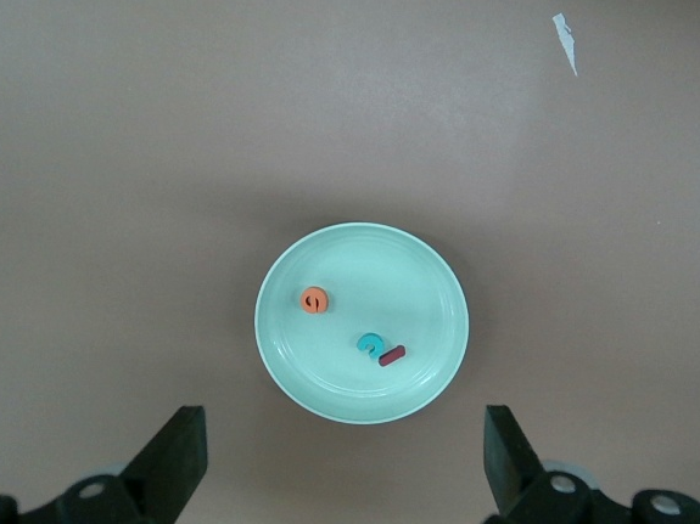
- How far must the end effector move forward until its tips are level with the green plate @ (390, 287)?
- about 0.284 meters
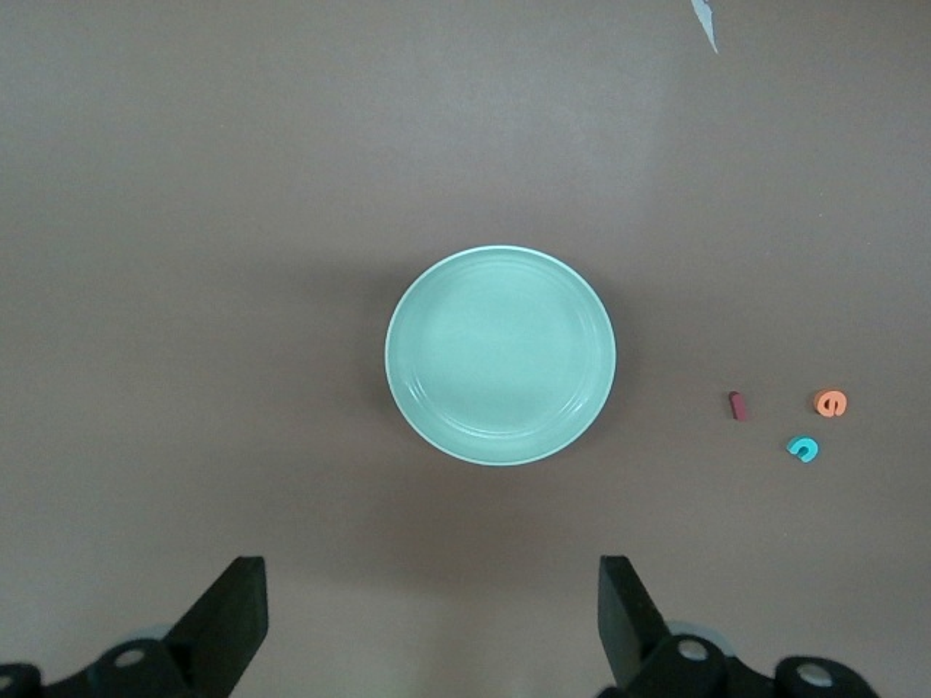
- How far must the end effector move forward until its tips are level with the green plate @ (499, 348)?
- about 0.342 meters
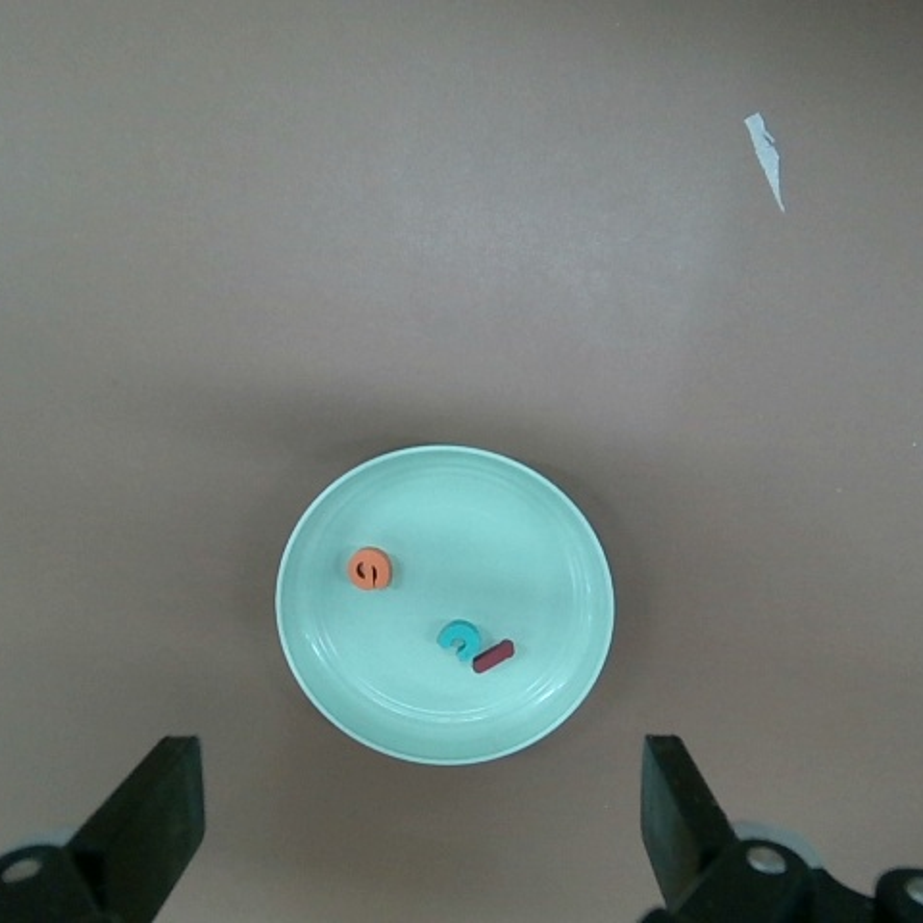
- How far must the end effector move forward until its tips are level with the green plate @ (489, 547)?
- about 0.283 meters
